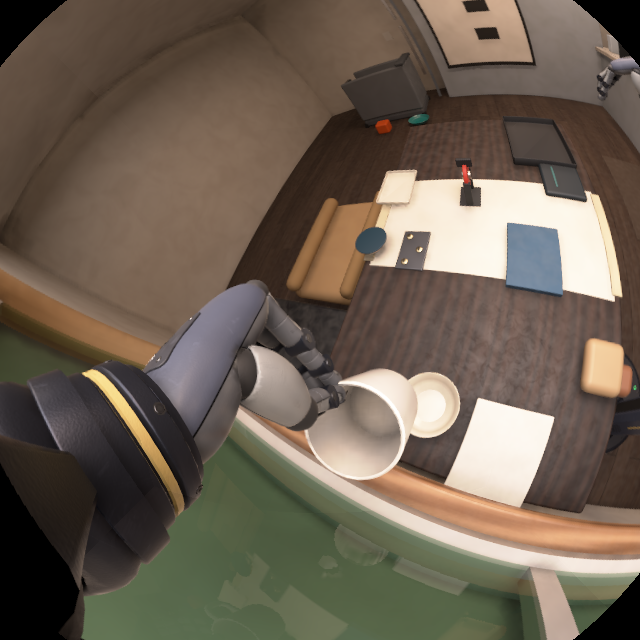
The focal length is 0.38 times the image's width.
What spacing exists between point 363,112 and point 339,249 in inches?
101.66

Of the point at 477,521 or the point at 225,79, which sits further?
the point at 225,79

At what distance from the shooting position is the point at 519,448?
0.417m

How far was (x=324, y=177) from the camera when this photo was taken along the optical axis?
2889 millimetres

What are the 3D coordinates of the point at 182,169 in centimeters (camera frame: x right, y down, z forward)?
(-167.4, -183.3, 227.5)

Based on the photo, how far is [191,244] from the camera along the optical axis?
103.84 inches

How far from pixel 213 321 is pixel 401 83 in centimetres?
371.2

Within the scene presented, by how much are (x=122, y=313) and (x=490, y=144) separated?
314.7 centimetres

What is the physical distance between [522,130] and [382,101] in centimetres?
262.8

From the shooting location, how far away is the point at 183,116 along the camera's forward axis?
2009mm

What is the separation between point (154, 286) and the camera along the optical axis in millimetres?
2382

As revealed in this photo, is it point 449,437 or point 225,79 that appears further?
point 225,79

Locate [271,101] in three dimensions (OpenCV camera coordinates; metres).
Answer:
(-0.794, -3.578, 2.849)

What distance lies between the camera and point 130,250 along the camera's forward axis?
6.799 ft

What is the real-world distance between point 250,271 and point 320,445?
2.958 m

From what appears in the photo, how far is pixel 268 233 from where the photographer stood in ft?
10.047

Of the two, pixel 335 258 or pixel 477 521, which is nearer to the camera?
pixel 477 521

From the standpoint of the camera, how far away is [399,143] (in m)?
2.353

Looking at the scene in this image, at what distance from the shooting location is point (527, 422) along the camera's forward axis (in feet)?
1.413

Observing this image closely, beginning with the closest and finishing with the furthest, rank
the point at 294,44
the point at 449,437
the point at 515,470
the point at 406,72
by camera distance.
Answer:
the point at 515,470
the point at 449,437
the point at 406,72
the point at 294,44

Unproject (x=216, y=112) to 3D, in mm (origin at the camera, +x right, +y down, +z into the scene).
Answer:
(-1418, -2843, 2306)

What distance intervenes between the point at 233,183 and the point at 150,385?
355.3 cm

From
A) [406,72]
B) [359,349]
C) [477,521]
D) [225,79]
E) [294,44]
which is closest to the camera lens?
[477,521]
